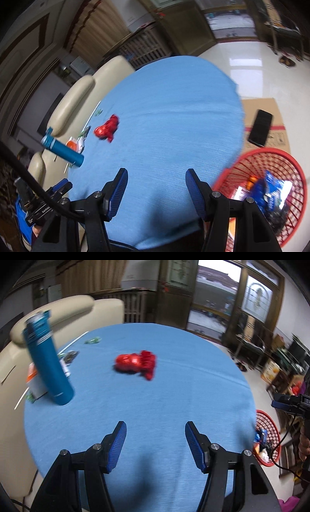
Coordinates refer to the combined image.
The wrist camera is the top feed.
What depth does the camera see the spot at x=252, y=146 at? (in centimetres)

29.4 cm.

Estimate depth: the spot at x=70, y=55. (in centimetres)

The spot at x=70, y=55 sits about 314.7 cm away.

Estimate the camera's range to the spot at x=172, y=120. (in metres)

Estimated at 0.302 m.

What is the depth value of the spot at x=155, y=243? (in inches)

6.1 in.

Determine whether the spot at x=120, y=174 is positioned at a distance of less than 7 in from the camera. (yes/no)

Yes.

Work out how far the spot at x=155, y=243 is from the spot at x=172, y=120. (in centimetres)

28.3 cm or so.

